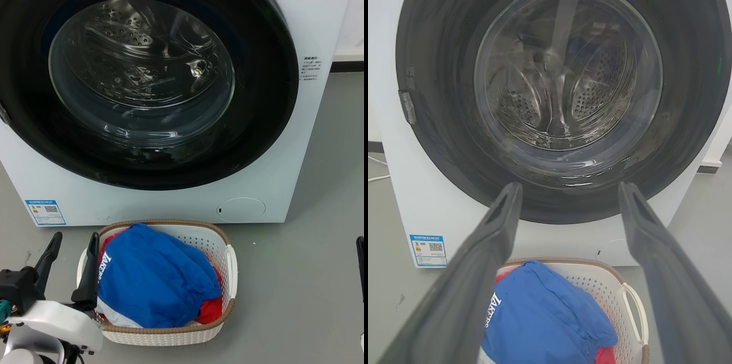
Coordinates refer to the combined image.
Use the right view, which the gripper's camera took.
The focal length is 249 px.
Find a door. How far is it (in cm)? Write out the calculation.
Location: (691, 101)
Opposite edges: (404, 112), (719, 112)
Size in pixels = 719 - 404 = 315 px
Physical size ≈ 48.7 cm
Distance from the camera = focal length * physical size / size in pixels = 249 * 48.7 / 315 = 38.5 cm
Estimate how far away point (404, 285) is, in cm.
58.9
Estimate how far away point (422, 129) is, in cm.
37.2
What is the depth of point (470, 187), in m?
0.442
